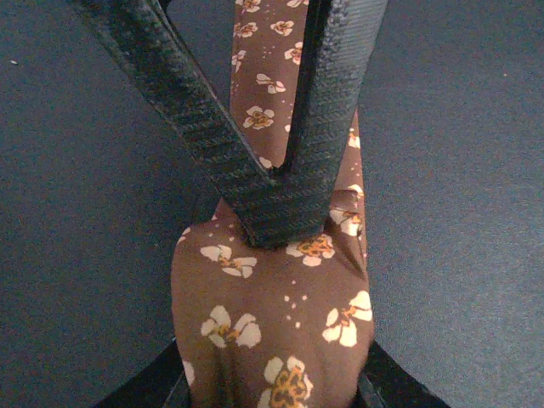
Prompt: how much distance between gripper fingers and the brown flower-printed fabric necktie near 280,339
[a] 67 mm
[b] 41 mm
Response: [b] 41 mm

